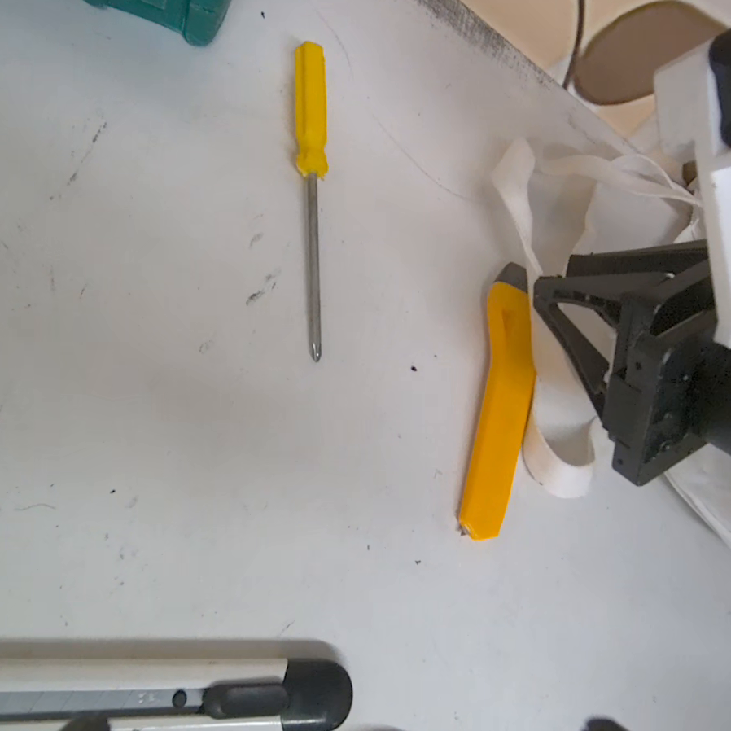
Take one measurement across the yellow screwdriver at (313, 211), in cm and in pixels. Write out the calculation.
Physical size: about 16.1 cm
Edges: (308, 42), (319, 359)
Size in the image = sqrt((319 - 308)^2 + (359 - 42)^2) = 317 px
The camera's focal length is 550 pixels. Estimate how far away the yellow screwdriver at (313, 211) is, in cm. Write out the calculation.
Depth = focal length * physical size / size in the image = 550 * 16.1 / 317 = 27.9 cm
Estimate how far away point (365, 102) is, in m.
0.321
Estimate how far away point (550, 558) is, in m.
0.308
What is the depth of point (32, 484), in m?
0.210
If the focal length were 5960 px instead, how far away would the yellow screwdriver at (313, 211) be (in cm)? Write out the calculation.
Depth = focal length * physical size / size in the image = 5960 * 16.1 / 317 = 302.7 cm
